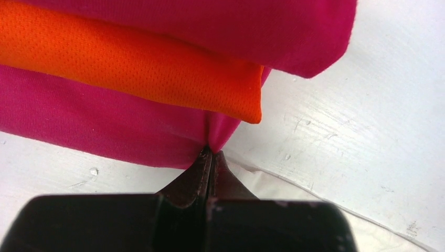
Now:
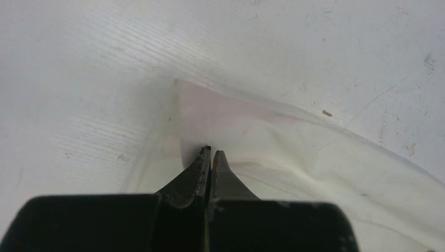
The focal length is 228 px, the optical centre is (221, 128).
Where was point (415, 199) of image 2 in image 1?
out of view
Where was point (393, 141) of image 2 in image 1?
out of view
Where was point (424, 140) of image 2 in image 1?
out of view
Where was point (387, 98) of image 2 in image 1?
out of view
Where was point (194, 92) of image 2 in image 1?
out of view
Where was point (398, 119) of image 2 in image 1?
out of view
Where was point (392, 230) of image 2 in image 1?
out of view
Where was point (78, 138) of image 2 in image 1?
out of view
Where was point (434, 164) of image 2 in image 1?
out of view
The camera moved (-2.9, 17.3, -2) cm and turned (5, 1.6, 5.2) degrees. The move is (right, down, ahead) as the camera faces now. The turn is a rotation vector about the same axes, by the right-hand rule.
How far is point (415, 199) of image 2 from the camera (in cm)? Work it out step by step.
Match in image 1: out of view, so can't triangulate
Depth: about 27.7 cm
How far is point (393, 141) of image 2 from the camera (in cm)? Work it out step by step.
Match in image 1: out of view, so can't triangulate
Depth: about 25.0 cm
